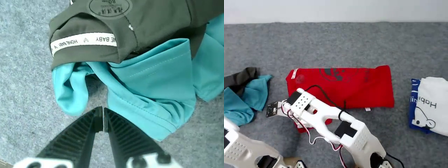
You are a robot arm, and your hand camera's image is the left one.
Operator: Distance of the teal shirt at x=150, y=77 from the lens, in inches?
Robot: The teal shirt at x=150, y=77 sits about 5.9 inches away.
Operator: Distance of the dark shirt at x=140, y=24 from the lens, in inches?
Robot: The dark shirt at x=140, y=24 sits about 5.2 inches away.
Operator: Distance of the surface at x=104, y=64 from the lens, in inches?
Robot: The surface at x=104, y=64 sits about 6.5 inches away.
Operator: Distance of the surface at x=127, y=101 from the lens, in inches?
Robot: The surface at x=127, y=101 sits about 6.4 inches away.
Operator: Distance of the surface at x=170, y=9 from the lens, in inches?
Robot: The surface at x=170, y=9 sits about 5.5 inches away.
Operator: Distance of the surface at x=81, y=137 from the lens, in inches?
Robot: The surface at x=81, y=137 sits about 3.7 inches away.
